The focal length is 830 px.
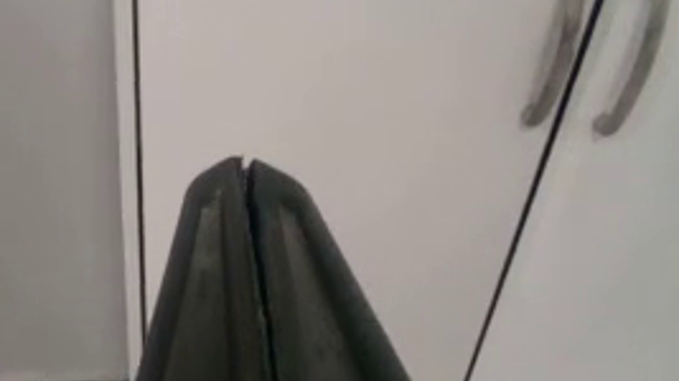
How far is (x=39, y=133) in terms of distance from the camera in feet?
2.199

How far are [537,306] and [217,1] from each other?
299mm

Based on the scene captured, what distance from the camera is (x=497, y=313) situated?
1.809 feet

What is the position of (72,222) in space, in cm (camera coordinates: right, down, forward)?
(-24.4, 2.9, 73.3)

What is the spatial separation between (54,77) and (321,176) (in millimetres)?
305

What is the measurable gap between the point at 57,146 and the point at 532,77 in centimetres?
41.1

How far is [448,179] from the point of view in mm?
470

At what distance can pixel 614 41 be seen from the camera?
440mm

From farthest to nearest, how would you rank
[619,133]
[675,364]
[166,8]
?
1. [675,364]
2. [619,133]
3. [166,8]

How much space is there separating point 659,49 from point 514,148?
0.268 feet

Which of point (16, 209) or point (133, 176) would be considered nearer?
point (133, 176)

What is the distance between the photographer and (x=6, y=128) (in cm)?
66.2

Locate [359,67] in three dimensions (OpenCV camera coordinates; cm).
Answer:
(0.8, -5.9, 41.3)

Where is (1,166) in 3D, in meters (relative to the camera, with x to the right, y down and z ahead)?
(-0.291, -0.022, 0.682)

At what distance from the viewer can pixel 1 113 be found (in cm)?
65.1

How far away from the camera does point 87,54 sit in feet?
2.113

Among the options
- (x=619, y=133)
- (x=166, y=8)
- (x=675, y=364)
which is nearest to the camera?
(x=166, y=8)

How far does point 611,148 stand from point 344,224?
14.7 cm

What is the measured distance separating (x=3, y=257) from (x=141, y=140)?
401mm

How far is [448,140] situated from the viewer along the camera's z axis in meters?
0.454

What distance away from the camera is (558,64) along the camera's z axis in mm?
435

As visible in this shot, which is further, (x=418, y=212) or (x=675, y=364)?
(x=675, y=364)
